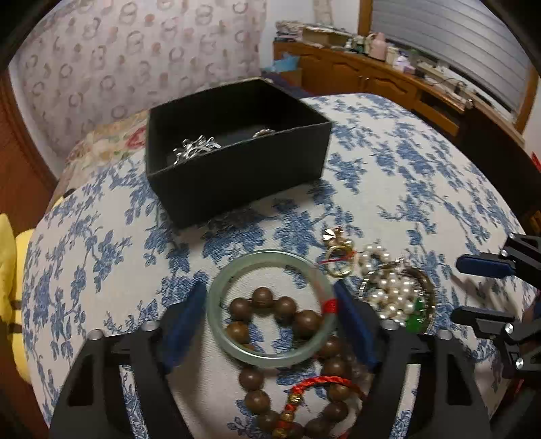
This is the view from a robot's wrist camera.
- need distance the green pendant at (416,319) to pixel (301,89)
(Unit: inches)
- I get 49.6 in.
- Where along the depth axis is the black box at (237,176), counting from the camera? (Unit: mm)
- Maybe 131 mm.
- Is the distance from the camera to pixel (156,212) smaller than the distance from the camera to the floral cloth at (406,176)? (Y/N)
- Y
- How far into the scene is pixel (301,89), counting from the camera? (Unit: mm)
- Around 999 mm.
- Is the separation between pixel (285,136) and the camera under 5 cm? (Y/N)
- N
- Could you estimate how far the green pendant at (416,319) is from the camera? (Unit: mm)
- Close to 95 mm.
